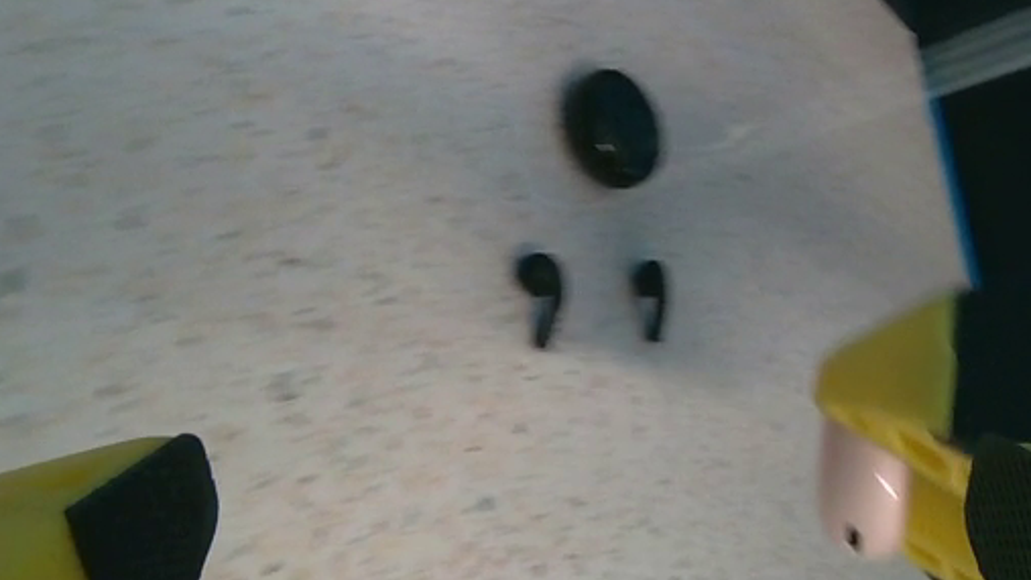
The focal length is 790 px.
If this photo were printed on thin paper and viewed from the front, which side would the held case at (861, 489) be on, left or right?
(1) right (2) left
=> (1)
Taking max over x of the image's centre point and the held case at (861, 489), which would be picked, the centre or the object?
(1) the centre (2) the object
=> (2)
